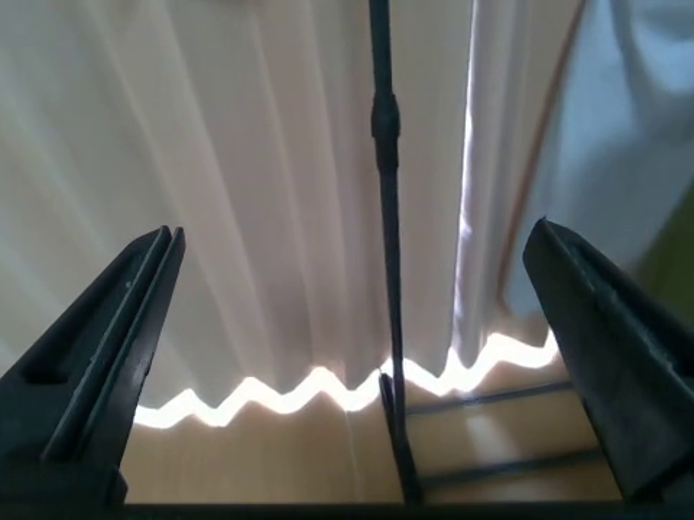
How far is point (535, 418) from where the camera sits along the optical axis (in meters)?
1.13

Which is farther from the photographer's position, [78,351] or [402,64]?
[402,64]

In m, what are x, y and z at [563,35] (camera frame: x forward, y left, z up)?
(0.696, -0.304, 0.320)

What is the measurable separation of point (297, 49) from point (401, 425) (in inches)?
30.68

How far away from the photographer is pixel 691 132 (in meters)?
0.66

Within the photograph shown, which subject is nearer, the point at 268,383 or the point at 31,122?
the point at 31,122

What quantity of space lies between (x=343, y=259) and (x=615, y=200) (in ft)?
1.52

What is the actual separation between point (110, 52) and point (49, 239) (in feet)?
1.20

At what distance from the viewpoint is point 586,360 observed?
0.416 feet

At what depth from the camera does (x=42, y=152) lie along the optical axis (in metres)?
0.68

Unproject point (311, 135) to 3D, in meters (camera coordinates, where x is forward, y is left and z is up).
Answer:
(0.740, 0.059, 0.194)

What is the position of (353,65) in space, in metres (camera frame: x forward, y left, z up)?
(0.688, -0.006, 0.280)

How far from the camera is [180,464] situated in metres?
1.15

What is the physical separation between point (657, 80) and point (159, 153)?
2.314 feet

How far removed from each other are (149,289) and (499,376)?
1.20 m

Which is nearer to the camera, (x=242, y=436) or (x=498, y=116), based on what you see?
(x=498, y=116)

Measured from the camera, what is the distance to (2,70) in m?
0.59

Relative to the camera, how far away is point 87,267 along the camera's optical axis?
858 mm

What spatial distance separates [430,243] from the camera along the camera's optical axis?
93.2 cm

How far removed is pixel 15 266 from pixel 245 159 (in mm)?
480

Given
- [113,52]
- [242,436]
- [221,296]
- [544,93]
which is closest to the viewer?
[113,52]

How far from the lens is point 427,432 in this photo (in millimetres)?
1130

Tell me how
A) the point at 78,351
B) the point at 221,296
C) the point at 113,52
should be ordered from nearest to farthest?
the point at 78,351 → the point at 113,52 → the point at 221,296
